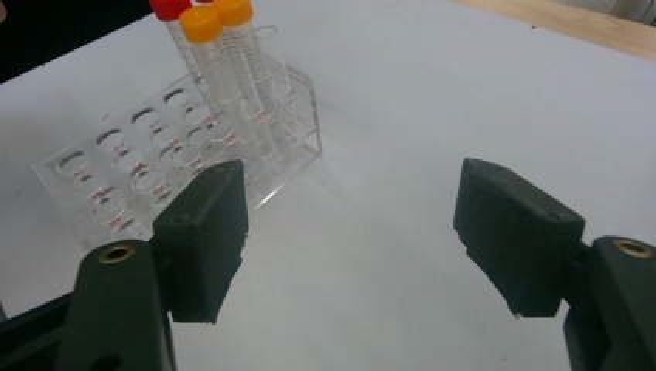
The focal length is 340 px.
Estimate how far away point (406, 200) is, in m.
0.24
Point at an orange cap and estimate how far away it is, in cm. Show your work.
Location: (201, 25)
Opposite edges: (183, 31), (219, 17)
Span in the image = sqrt((219 - 183)^2 + (31 - 17)^2) = 39 px
True span ≈ 2.0 cm
Depth = focal length * true span / span in the image = 340 * 2.0 / 39 = 17.4 cm
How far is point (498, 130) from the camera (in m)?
0.27
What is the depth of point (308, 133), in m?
0.24
